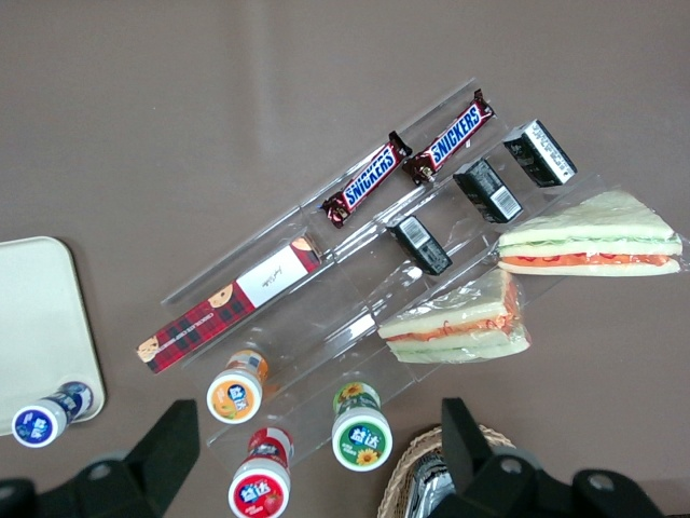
Input: At which pixel can you see a cream tray, and how far away, in mm?
Output: <38, 324>, 580 mm
Input: How far is it from the spot at pixel <555, 326> over to the spot at pixel <646, 126>? Measure in mm. Roughly is fine. Just the number.
Output: 312
Input: What is the direct line distance between the spot at pixel <284, 473> and the spot at pixel <638, 136>? Measure in mm. Roughly is fine. Just the number.
Output: 636
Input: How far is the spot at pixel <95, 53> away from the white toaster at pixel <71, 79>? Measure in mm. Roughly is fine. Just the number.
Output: Can't see any white toaster.
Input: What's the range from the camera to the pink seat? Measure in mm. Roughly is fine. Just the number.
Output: Not visible.
